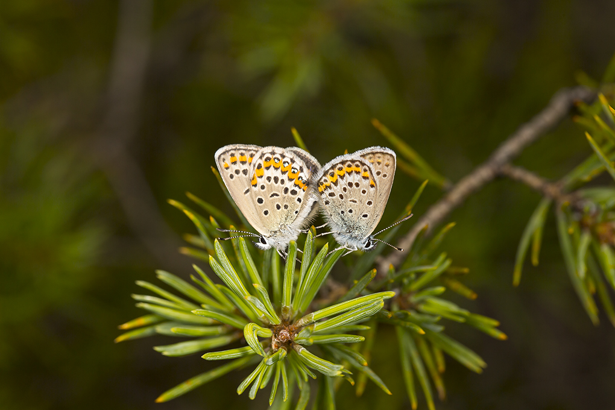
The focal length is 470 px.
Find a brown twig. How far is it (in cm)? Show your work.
Position in the image: (492, 166)
Edge pixels: (378, 267), (583, 87)
Size in the image = √((583 − 378)² + (267 − 87)²) = 273 px
Real size ≈ 4.7 cm
Distance from the camera = focal length × real size / size in the image = 470 × 4.7 / 273 = 8.1 cm
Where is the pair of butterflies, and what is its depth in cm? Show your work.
Position in the image: (304, 187)
Edge pixels: (224, 183), (387, 200)
Size in the image = √((387 − 224)² + (200 − 183)²) = 164 px
Real size ≈ 2.4 cm
Distance from the camera = focal length × real size / size in the image = 470 × 2.4 / 164 = 6.9 cm
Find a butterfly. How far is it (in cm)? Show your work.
Position in the image: (270, 189)
Edge pixels: (240, 144), (298, 234)
Size in the image = √((298 − 240)² + (234 − 144)²) = 107 px
Real size ≈ 1.6 cm
Distance from the camera = focal length × real size / size in the image = 470 × 1.6 / 107 = 7.0 cm
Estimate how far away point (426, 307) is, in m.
0.065
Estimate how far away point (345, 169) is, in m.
0.069
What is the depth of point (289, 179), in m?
0.071
